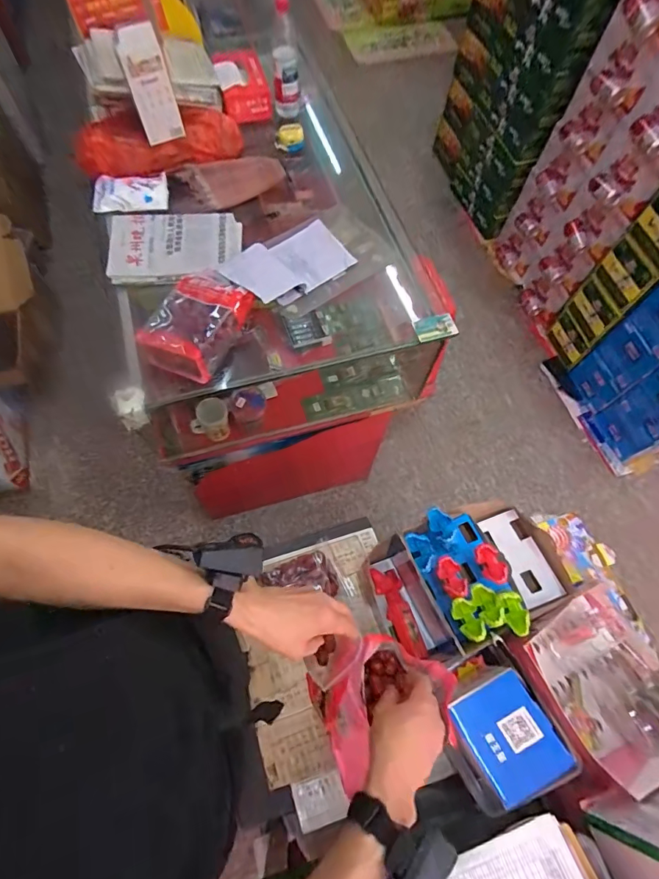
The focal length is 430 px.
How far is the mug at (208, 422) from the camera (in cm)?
100.6
